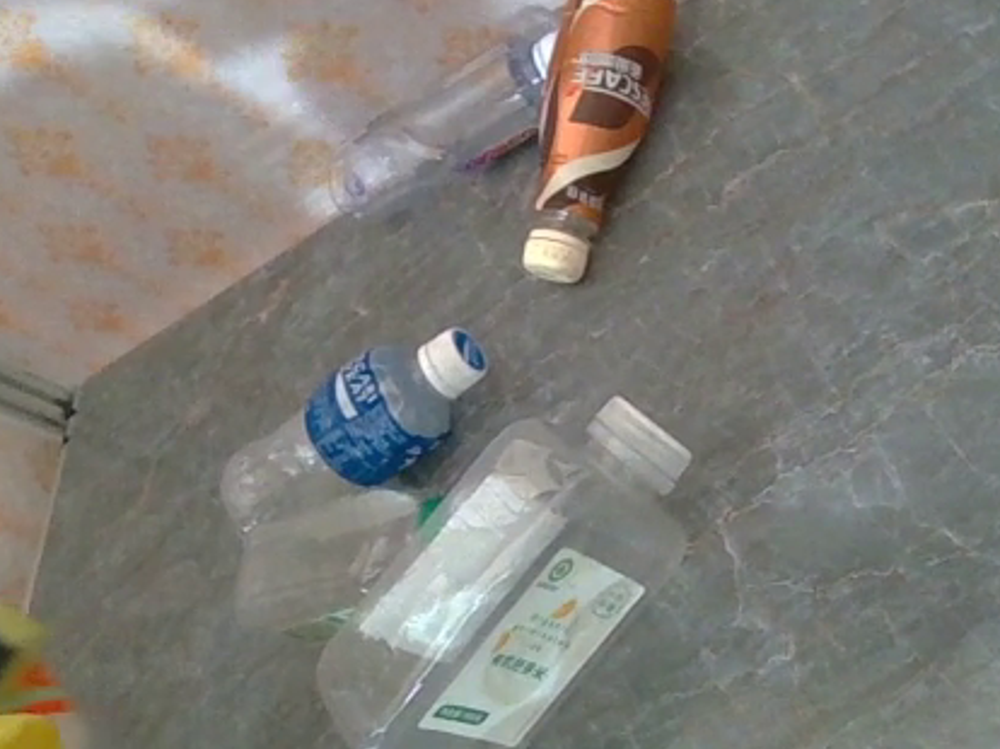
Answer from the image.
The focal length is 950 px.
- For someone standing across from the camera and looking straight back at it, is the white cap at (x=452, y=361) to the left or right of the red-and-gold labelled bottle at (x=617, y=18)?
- Right.
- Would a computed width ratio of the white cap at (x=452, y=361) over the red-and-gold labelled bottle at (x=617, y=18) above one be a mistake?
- Yes.
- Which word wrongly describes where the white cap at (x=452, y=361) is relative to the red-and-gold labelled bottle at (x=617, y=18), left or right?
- Right.
